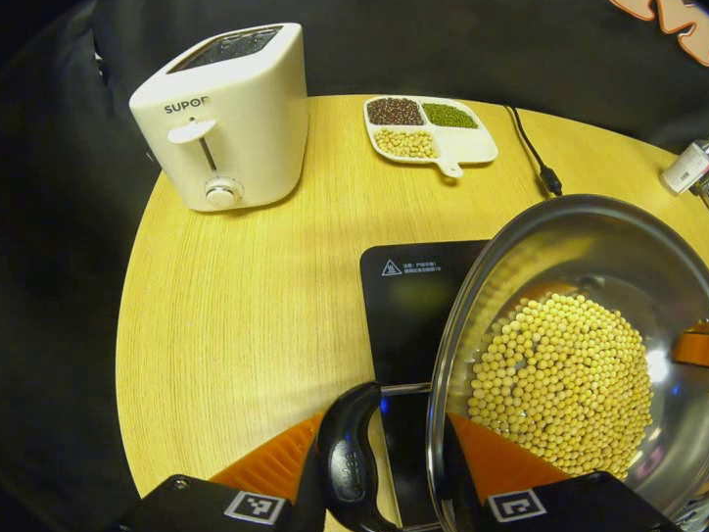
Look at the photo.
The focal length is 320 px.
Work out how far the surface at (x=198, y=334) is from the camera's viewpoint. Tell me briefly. Roughly 22.6cm.
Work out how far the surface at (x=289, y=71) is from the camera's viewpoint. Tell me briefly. Roughly 20.3cm.
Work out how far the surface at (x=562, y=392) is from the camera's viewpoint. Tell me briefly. Roughly 16.3cm.
